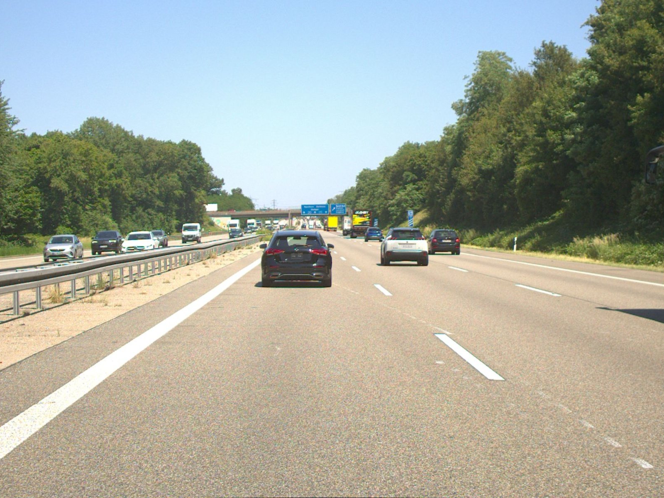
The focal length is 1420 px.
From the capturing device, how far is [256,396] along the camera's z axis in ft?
40.1

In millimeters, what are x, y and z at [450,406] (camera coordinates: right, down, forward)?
(968, 1278, 11624)

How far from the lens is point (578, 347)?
17.3 meters

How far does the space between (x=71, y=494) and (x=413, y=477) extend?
2.00 metres

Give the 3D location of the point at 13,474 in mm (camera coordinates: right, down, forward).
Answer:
(-1921, 1350, 8570)

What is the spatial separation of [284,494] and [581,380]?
6415 millimetres

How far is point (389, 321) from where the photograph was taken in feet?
71.1

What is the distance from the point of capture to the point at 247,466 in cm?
880

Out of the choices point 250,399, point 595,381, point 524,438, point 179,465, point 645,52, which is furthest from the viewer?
point 645,52

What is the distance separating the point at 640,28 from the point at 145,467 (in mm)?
70897

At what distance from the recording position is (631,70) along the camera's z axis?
7944 cm

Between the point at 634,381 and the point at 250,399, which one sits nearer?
the point at 250,399

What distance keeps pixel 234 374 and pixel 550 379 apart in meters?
3.07

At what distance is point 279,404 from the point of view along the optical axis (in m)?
11.8

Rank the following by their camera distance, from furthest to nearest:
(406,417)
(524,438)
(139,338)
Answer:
(139,338), (406,417), (524,438)

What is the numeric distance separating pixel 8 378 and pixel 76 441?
13.2 feet

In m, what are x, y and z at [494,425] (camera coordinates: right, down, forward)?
(1.21, 1.31, 10.60)

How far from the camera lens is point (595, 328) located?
20800 millimetres

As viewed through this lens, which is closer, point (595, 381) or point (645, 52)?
point (595, 381)

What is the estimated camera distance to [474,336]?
62.8ft

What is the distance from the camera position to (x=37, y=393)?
1266 cm

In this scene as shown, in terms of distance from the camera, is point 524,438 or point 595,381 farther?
point 595,381

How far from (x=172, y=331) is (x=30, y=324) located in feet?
8.66
